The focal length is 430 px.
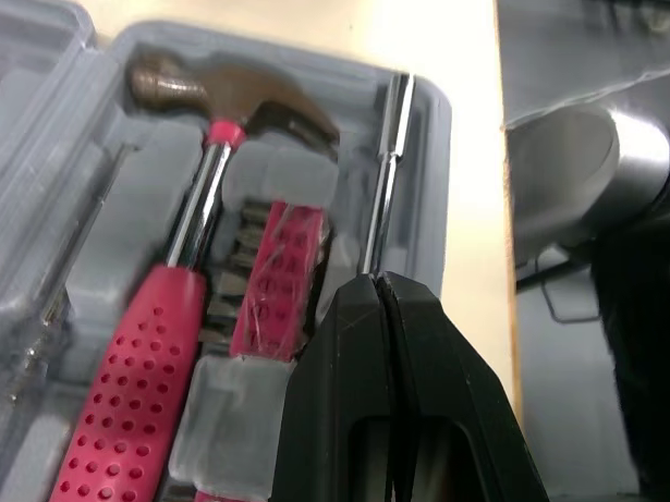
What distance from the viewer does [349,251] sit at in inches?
4.87

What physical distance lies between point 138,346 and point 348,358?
64 mm

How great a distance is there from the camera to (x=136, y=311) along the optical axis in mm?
108

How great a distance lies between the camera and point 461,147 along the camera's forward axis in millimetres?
156

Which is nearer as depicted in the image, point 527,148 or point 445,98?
point 445,98

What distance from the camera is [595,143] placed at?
24.7 centimetres

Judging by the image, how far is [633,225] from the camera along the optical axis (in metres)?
0.25

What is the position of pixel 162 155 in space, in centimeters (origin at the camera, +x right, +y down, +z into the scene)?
(-5.2, -2.9, 13.0)

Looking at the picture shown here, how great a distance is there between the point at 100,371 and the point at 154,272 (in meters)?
0.03

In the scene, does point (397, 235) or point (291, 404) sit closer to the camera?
point (291, 404)

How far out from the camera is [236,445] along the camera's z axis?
0.324 feet

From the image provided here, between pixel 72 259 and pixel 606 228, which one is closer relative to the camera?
pixel 72 259

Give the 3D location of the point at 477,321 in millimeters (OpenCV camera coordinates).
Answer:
(42, 21, 127)

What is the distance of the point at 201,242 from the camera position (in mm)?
122

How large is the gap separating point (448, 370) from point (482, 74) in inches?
5.96

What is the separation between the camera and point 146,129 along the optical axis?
0.14 metres

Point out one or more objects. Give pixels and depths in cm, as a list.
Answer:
- chrome bar [387,169]: 13.8 cm
- pink bit rack [278,277]: 11.7 cm

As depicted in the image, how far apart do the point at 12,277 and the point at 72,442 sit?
0.147 ft
